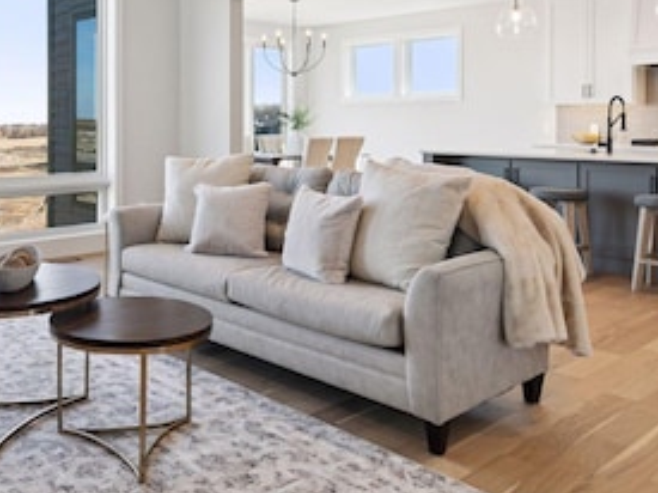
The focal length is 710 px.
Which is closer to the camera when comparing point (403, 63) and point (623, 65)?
point (623, 65)

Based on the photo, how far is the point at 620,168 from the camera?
19.7ft

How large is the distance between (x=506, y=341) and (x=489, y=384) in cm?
18

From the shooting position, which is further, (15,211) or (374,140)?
(374,140)

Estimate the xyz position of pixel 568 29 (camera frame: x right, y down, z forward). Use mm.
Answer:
(2603, -2469, 8429)

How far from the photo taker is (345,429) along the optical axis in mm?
2974

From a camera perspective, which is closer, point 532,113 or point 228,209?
point 228,209

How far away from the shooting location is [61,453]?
2.52 meters

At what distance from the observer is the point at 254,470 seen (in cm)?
254

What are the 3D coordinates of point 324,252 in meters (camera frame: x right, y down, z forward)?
(-0.04, 0.02, 3.18)

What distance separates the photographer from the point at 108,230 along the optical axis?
4036 millimetres

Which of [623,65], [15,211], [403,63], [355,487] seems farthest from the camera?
[403,63]

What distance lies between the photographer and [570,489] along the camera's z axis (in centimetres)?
267

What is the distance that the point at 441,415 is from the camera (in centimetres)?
273

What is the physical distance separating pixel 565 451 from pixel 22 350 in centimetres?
246

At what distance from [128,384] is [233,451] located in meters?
0.79

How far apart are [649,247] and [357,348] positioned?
358 cm

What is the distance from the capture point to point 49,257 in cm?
574

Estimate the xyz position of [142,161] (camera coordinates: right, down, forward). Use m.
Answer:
(-1.70, -0.76, 6.21)

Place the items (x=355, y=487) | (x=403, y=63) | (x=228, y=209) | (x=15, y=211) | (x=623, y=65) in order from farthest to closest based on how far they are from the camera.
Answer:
(x=403, y=63)
(x=623, y=65)
(x=15, y=211)
(x=228, y=209)
(x=355, y=487)

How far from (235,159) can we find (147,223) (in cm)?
65

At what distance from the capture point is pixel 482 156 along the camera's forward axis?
649 cm

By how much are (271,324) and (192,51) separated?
3826 millimetres
